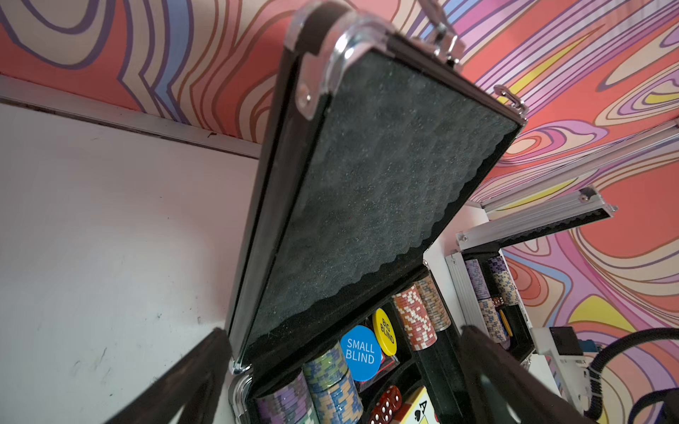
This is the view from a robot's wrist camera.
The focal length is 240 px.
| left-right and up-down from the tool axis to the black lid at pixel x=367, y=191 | right by 2 cm; up by 3 cm |
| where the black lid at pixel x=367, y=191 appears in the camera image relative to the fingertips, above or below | above |
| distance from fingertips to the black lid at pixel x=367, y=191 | 8 cm |
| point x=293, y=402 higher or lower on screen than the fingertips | lower |
